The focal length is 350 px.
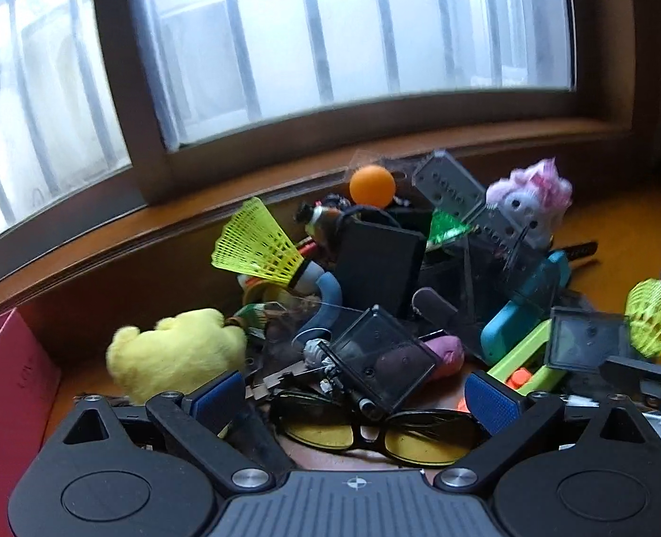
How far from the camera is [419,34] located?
0.491 metres

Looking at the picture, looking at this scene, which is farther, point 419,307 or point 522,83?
point 522,83

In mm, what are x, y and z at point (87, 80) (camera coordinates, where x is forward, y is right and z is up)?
(377, -366, 283)

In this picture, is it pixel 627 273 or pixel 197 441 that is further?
pixel 627 273

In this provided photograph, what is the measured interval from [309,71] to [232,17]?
0.151 metres

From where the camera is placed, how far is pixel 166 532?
38mm

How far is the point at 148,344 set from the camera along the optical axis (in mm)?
198

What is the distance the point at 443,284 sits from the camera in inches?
9.32

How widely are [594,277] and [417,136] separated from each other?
0.848 feet

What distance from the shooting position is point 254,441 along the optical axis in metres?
0.196

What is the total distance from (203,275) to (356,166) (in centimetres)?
17.3

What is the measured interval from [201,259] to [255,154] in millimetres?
145

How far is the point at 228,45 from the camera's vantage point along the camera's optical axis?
42.8 cm

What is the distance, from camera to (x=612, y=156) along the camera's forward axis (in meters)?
0.404

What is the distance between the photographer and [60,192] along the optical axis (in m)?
0.441

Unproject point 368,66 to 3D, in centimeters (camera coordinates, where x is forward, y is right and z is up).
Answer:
(50.3, 5.6, 32.8)

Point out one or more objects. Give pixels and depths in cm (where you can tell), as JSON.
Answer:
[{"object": "yellow-lensed glasses", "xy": [377, 431]}, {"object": "yellow plush", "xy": [178, 353], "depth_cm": 20.1}, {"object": "pink container", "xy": [5, 391]}]

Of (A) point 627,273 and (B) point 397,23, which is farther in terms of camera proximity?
(B) point 397,23
